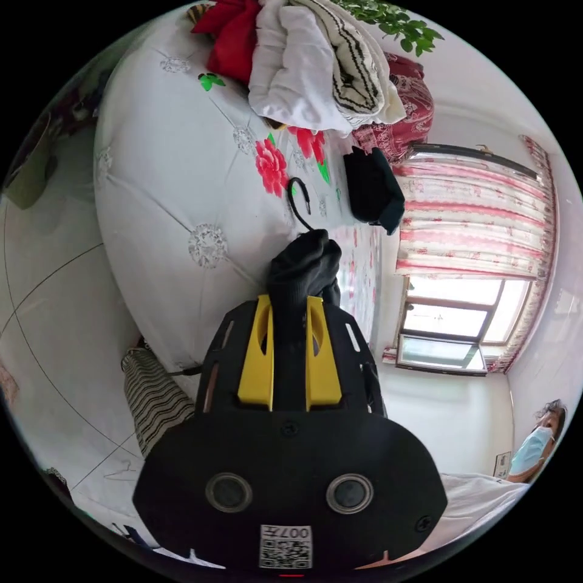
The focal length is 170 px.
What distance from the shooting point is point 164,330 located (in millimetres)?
107

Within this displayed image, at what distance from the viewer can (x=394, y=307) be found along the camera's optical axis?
204.8 centimetres

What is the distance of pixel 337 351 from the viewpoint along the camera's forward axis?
0.263 feet

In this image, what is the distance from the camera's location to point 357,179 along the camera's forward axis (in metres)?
0.499

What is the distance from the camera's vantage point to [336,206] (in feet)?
1.328

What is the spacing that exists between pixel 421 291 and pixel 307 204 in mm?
2375

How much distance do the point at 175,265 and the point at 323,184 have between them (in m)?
0.341

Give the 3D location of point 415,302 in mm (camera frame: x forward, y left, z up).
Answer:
(2028, -1680, -101)

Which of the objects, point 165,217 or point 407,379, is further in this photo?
point 407,379

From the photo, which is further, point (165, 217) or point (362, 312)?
point (362, 312)

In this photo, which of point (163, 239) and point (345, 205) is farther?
point (345, 205)

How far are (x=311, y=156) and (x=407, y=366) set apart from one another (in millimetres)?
2538

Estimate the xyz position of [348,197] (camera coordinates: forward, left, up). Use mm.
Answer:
(528, -188, 347)

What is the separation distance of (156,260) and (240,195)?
0.093m

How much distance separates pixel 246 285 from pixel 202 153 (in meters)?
0.124

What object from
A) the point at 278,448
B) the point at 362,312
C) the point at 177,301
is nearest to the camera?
the point at 278,448

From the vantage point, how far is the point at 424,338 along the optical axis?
208.0cm

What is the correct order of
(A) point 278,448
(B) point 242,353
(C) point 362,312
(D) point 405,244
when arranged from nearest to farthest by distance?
(A) point 278,448 → (B) point 242,353 → (C) point 362,312 → (D) point 405,244

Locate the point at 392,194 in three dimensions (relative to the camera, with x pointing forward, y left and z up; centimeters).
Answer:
(45.7, -32.7, 33.9)

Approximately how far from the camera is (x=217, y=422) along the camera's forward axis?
0.045 meters

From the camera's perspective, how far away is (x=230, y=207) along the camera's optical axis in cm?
13.1

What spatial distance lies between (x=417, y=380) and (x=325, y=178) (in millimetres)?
2808

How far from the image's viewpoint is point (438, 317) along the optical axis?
1.964 meters
